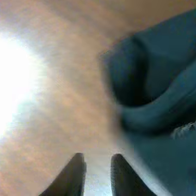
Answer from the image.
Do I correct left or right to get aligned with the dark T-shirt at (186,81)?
right
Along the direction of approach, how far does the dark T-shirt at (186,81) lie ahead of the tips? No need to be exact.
3in
